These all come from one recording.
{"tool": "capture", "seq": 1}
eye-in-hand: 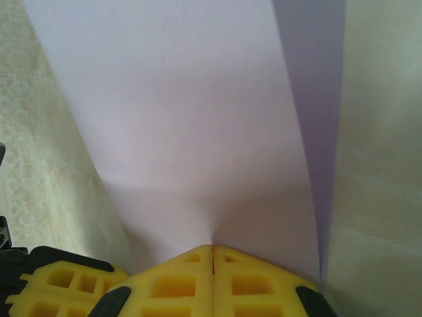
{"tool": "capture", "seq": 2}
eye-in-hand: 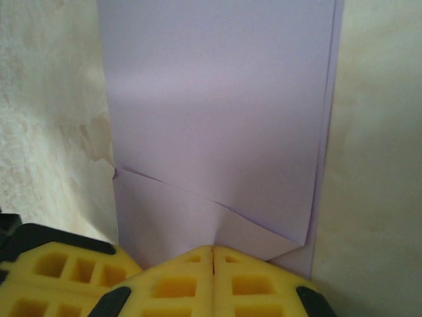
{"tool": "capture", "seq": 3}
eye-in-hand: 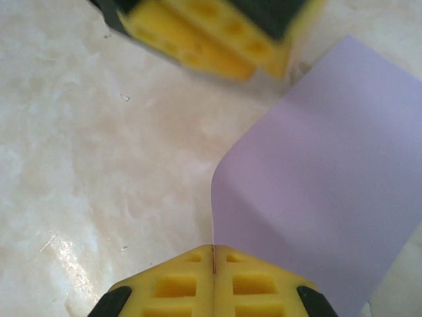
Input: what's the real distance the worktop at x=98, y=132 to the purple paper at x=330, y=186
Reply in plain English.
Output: The worktop at x=98, y=132 and the purple paper at x=330, y=186 are 0.141 m apart.
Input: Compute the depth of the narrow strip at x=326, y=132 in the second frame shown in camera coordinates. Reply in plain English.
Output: In camera coordinates, the narrow strip at x=326, y=132 in the second frame shown has a depth of 0.060 m.
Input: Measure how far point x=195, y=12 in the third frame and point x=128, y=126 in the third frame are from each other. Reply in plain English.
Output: The vector from point x=195, y=12 in the third frame to point x=128, y=126 in the third frame has a length of 0.101 m.
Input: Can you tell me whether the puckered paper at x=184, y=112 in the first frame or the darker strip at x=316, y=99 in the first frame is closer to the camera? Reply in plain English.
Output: For the puckered paper at x=184, y=112 in the first frame versus the darker strip at x=316, y=99 in the first frame, closer to the camera is the darker strip.
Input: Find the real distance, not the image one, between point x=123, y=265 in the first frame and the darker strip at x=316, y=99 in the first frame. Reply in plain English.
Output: The direct distance between point x=123, y=265 in the first frame and the darker strip at x=316, y=99 in the first frame works out to 0.141 m.
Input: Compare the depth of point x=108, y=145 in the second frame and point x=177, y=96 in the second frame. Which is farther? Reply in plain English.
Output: Depth comparison of point x=108, y=145 in the second frame and point x=177, y=96 in the second frame: the farther is point x=108, y=145 in the second frame.
